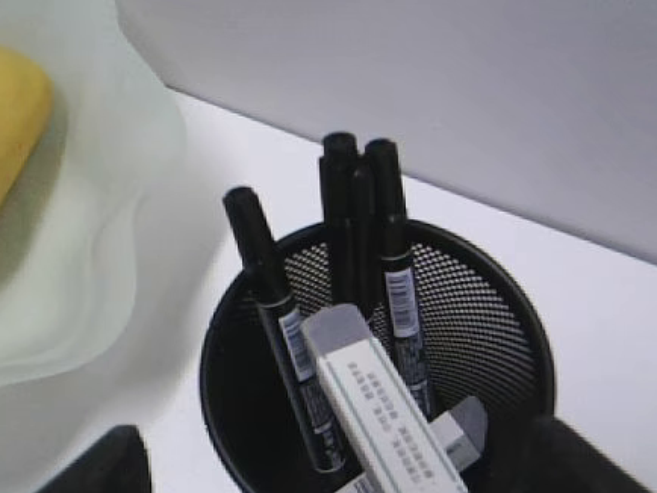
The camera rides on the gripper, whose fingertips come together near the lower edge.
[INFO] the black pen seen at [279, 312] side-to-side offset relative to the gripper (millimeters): 14 to the left
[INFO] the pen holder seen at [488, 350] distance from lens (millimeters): 201
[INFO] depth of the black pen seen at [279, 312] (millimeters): 177
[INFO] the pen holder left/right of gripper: right
